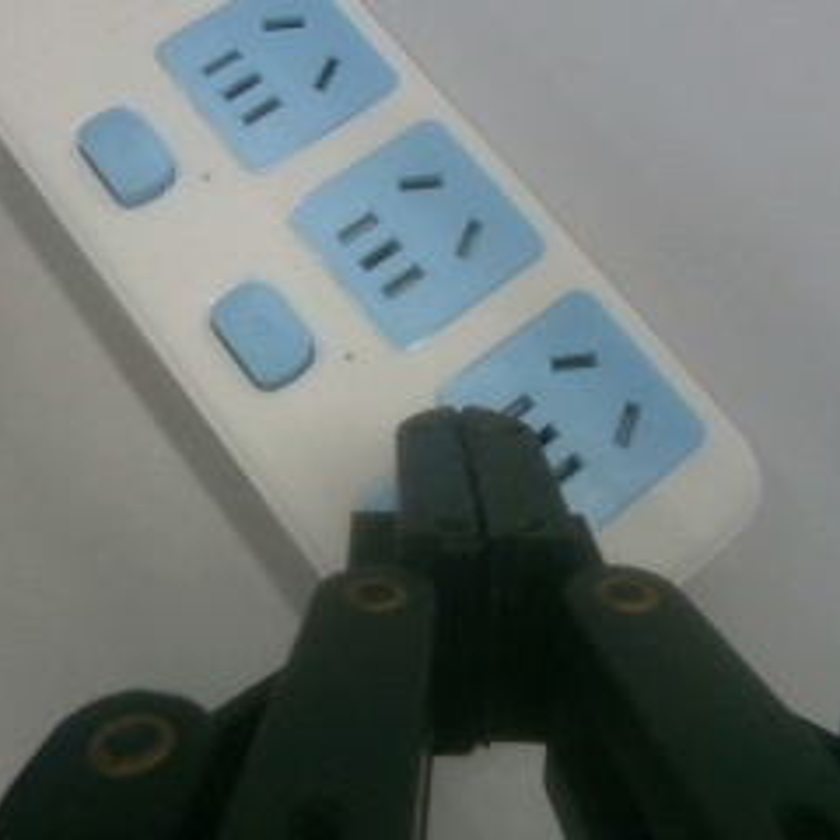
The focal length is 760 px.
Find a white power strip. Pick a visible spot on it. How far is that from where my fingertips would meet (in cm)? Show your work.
Where the fingertips would meet: at (451, 464), depth ≈ 11.2 cm
White power strip: at (351, 285), depth ≈ 13.0 cm
Ahead = object depth - fingertip depth = 13.0 - 11.2 = 1.8 cm
Right of the fingertips ≈ -1.5 cm
Down from the fingertips ≈ -2.9 cm
Distance = √(ahead² + right² + down²) = √(1.8² + (-1.5)² + (-2.9)²) = 3.7 cm
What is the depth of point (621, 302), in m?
0.132
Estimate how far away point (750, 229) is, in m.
0.170
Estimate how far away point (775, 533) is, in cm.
15.3
